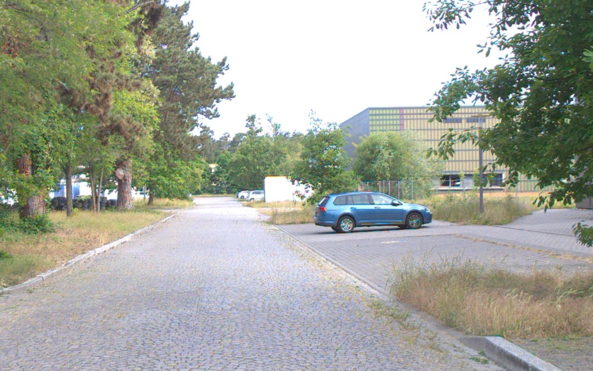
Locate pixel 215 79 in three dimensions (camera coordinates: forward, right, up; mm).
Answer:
(46914, -4739, 5930)

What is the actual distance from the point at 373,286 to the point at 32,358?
25.3ft

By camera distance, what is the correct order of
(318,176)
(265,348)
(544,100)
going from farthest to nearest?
(318,176)
(544,100)
(265,348)

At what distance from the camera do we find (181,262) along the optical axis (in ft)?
60.1

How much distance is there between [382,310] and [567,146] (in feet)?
10.1

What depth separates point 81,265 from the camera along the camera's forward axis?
61.7 ft

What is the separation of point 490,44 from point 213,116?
1809 inches

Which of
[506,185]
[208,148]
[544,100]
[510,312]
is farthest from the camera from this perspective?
[208,148]

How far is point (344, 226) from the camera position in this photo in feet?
101

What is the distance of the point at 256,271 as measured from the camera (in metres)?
16.0

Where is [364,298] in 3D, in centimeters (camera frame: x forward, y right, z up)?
(1225, 103, -164)

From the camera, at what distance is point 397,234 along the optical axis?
1100 inches

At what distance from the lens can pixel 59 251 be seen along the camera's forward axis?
1957 centimetres

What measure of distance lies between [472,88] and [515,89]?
0.64 meters

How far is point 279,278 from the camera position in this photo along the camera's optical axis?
1475 centimetres

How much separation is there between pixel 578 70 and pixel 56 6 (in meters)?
7.17

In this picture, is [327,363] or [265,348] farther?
[265,348]

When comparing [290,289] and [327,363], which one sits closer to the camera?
[327,363]

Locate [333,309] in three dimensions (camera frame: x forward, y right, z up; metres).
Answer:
(10.90, 0.49, -1.60)

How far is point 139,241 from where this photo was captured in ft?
90.9

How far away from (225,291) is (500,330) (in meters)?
5.42

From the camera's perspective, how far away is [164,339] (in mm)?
8405

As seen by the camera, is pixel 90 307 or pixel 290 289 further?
pixel 290 289
